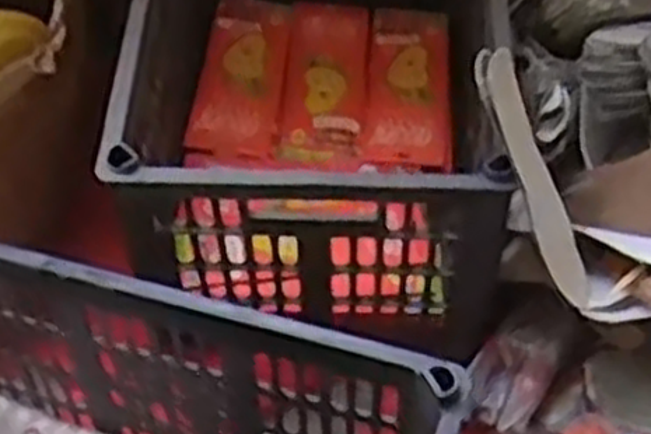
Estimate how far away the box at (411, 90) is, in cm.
115.8
